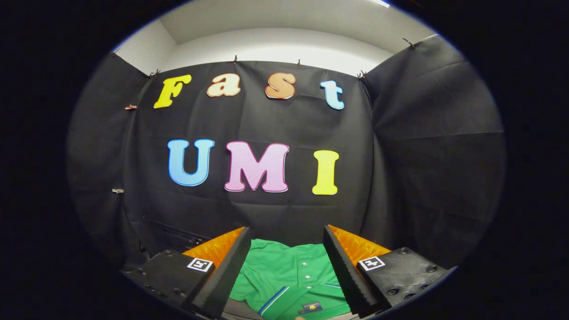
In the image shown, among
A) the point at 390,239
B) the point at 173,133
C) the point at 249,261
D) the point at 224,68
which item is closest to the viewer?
the point at 249,261

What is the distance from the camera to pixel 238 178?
0.79 metres

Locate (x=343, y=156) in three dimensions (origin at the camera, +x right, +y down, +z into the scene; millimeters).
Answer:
(359, -24, 880)

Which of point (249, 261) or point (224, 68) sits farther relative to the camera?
point (224, 68)

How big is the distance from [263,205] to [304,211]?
0.24 metres

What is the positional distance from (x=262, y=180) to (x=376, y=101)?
0.96 m

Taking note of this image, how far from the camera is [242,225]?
758 millimetres

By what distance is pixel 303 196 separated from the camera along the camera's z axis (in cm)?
83.0

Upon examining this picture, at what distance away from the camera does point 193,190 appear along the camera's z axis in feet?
2.45

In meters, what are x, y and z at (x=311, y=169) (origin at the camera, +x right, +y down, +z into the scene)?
(0.154, 0.061, 0.859)

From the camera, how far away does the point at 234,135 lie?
823 millimetres

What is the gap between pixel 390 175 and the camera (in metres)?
0.72

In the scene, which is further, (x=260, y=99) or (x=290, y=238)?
(x=260, y=99)

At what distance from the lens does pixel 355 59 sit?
3.501ft

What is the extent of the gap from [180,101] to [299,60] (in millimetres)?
954

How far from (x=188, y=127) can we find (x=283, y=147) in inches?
23.93

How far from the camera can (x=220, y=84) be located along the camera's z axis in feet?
2.80

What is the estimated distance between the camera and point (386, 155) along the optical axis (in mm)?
764

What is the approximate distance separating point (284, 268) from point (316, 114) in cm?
91.3

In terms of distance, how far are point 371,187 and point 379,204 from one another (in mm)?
138

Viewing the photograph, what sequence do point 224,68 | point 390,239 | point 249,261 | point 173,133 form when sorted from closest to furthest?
1. point 249,261
2. point 390,239
3. point 173,133
4. point 224,68

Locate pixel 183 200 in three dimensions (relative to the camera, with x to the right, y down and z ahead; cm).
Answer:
(-59.9, 26.7, 72.8)

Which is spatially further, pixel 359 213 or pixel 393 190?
pixel 359 213
